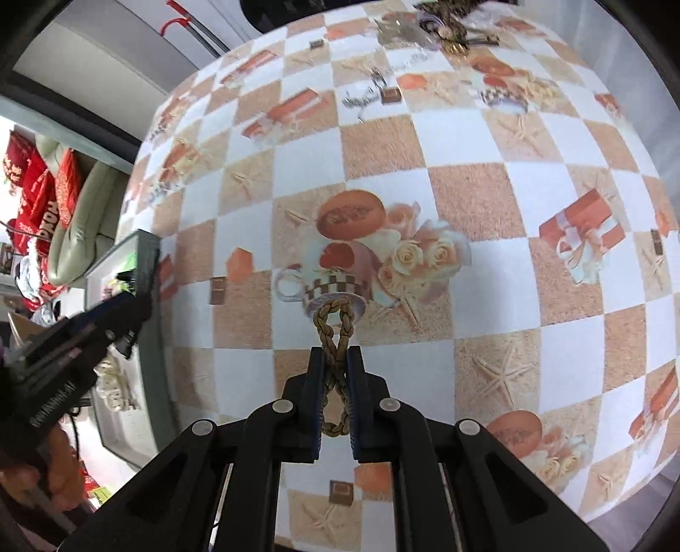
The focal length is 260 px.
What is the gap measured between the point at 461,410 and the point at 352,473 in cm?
9.3

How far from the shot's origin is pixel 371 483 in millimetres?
156

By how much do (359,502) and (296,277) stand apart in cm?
18.9

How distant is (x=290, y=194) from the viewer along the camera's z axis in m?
0.21

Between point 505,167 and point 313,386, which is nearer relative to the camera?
point 313,386

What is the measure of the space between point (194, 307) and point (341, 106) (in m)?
0.25

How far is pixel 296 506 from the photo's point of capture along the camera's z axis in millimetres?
169

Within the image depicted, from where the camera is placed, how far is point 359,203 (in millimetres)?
190

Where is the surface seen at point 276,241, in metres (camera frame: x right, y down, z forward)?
(-0.046, -0.039, 0.209)

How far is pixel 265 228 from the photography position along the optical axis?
215mm

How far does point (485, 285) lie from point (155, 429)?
0.32 meters

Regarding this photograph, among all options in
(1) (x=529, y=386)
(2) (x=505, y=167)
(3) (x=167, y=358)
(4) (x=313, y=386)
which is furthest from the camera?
(3) (x=167, y=358)

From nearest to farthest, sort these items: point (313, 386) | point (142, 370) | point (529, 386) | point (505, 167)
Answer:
point (313, 386), point (529, 386), point (505, 167), point (142, 370)

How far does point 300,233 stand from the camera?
20.3 cm

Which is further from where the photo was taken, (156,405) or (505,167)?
(156,405)

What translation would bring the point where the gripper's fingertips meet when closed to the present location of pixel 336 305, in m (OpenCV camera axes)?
(0.001, -0.028, 0.002)

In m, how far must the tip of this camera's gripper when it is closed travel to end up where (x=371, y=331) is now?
0.05

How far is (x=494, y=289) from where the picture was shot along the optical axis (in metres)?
0.15

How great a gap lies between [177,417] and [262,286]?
18.3 centimetres

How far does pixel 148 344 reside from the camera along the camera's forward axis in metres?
0.22

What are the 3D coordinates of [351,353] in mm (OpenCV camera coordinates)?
(8, 27, 110)

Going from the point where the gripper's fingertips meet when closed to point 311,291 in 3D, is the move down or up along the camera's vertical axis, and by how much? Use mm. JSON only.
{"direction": "up", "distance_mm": 35}

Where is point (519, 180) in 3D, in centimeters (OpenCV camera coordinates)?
(14.4, -8.4, 15.1)

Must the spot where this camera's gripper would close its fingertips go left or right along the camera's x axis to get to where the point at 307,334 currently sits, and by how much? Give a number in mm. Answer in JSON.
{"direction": "left", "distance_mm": 20}

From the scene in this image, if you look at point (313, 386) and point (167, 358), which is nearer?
point (313, 386)

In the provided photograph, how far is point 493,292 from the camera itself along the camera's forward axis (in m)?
0.15

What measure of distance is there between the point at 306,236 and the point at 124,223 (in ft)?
1.14
